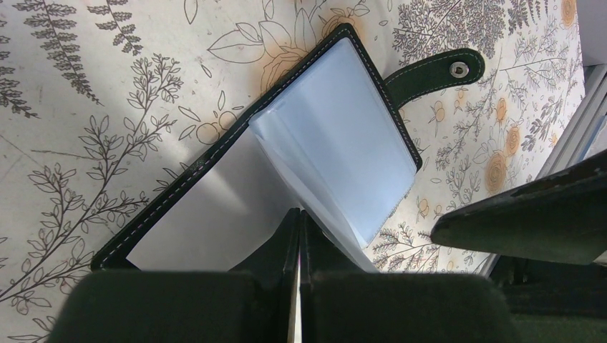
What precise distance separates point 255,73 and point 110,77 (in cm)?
5.6

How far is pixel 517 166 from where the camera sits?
0.982 feet

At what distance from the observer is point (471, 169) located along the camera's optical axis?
0.252 meters

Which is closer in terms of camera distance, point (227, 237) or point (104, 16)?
point (104, 16)

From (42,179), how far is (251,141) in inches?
2.93

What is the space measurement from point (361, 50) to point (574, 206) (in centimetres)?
12.2

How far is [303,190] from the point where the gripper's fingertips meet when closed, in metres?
0.011

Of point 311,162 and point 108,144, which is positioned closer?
point 108,144

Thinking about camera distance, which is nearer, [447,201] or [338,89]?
[338,89]

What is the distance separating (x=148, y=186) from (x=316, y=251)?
0.234 ft

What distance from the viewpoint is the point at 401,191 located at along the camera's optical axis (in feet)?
0.626

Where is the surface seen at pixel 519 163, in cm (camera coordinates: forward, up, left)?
(30.1, 1.1, -21.2)

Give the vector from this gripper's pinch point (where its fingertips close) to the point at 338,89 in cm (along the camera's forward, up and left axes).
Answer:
(0.9, 6.2, -2.0)

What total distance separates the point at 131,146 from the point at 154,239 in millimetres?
36

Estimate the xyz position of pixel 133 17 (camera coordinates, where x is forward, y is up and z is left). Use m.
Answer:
(0.109, 0.056, 0.061)

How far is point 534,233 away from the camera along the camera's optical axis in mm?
99

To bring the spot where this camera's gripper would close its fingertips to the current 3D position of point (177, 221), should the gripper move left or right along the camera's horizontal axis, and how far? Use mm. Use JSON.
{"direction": "left", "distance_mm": 49}

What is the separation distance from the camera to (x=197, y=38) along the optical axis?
0.400ft

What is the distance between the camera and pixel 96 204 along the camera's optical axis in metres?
0.109

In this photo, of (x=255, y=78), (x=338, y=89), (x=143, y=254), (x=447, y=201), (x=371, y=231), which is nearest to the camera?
(x=143, y=254)

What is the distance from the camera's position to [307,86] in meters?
0.146

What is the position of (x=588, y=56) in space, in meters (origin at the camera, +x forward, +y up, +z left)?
(0.417, 0.161, -0.386)

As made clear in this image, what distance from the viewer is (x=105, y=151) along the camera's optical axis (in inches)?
4.28

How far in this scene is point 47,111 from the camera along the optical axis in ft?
0.323

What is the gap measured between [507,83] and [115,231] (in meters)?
0.313

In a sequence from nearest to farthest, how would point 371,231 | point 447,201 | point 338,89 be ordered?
point 338,89 → point 371,231 → point 447,201

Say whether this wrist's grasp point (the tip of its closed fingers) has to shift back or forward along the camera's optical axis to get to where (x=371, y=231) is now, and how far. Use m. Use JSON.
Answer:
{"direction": "forward", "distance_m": 0.029}
